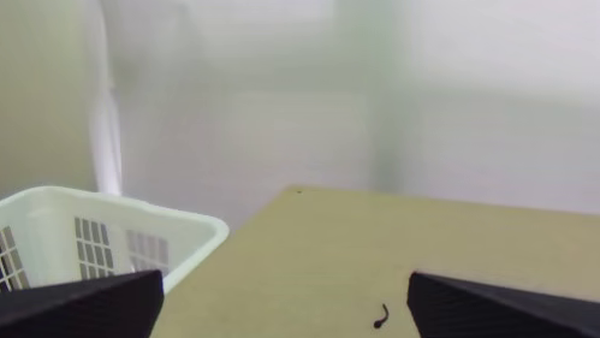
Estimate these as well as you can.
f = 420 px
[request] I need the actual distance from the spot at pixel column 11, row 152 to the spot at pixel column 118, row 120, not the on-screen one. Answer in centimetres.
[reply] Looks like 41.4 cm.
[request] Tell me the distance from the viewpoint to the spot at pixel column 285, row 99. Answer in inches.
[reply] The camera is 25.6 in from the spot at pixel column 285, row 99.
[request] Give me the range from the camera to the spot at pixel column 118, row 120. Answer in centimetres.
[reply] It's about 74.6 cm away.
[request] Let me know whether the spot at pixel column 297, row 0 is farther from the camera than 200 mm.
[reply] yes
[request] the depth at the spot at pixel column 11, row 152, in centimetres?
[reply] Somewhere near 88.0 cm.
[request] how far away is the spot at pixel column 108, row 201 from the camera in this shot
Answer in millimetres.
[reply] That's 566 mm.
